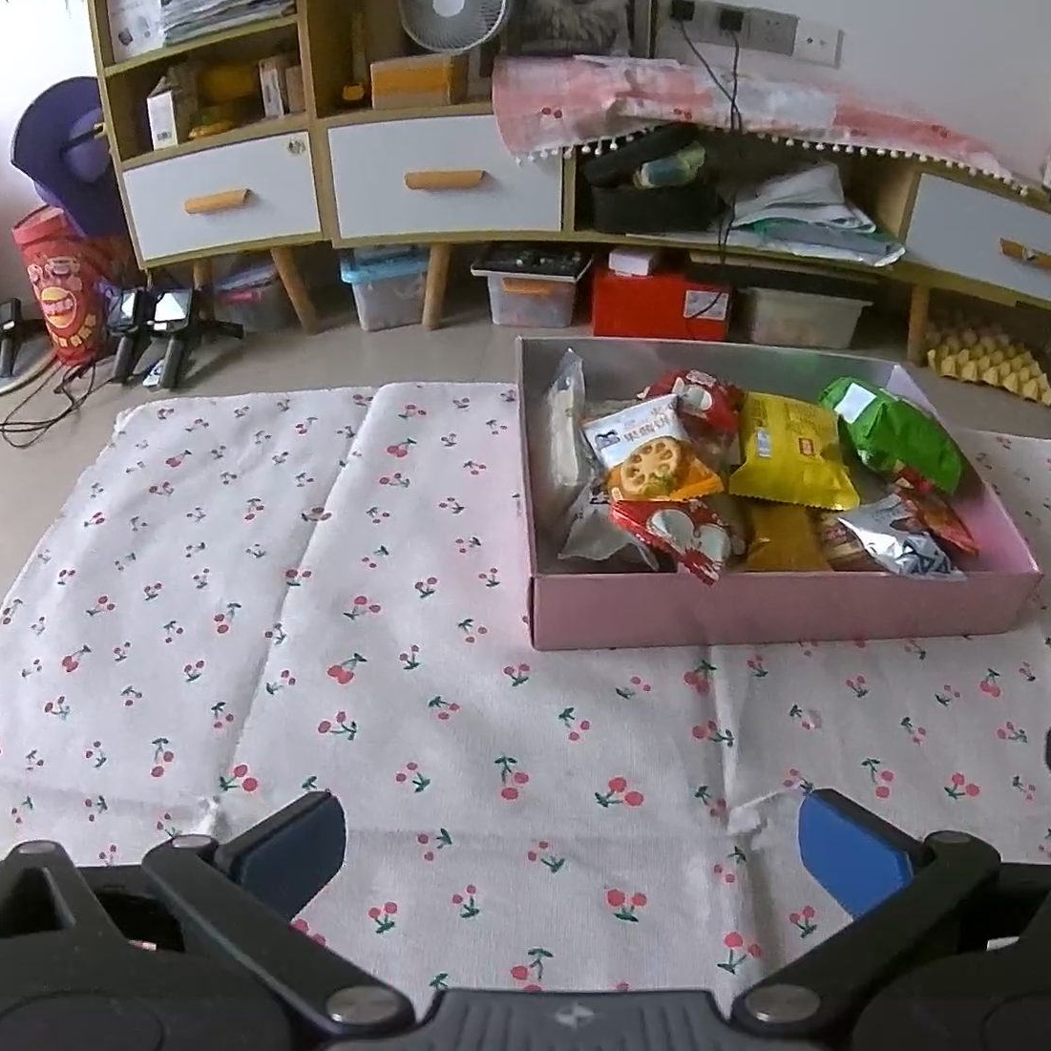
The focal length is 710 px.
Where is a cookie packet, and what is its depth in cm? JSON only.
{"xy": [643, 450], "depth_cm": 31.5}
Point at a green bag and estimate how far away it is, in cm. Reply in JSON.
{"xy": [893, 437], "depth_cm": 32.2}
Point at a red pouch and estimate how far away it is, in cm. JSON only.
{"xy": [681, 528], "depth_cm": 27.6}
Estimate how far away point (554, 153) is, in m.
0.878
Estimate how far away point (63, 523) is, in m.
0.355
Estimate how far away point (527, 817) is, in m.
0.256
